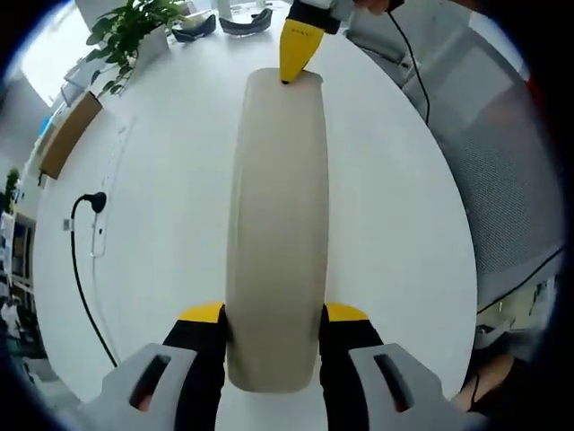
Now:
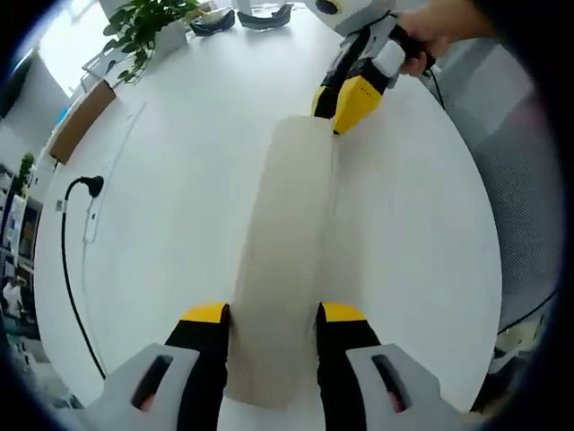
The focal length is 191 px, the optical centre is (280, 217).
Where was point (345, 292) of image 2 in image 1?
[332, 275]
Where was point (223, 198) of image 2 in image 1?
[224, 206]
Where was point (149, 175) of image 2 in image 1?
[150, 187]
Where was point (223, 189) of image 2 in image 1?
[223, 198]
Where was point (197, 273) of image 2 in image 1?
[209, 271]
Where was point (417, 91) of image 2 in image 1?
[393, 91]
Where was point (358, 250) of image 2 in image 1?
[339, 242]
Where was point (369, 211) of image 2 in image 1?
[347, 209]
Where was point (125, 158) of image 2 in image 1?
[121, 171]
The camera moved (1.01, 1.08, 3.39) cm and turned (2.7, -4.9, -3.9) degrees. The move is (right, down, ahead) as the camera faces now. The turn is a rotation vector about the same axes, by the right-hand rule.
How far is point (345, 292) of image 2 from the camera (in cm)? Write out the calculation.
In image 1: (332, 275)
Lens distortion: too large to triangulate
Depth: about 13.2 cm
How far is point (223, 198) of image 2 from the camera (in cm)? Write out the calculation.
In image 1: (224, 206)
Lens distortion: small
Without the rotation = (224, 206) rotated by (-2.7, 4.9, 3.9) degrees = (242, 212)
Parallax in x = 242 - 223 = 19 px
Pixels from centre = 242 - 280 = -38 px
Depth = (focal length * move right - pixels from centre * move ahead) / parallax = (191 * 1.01 - (-38) * 3.39) / 19 = (192.91 - (-128.82)) / 19 = 321.73 / 19 = 16.9 cm
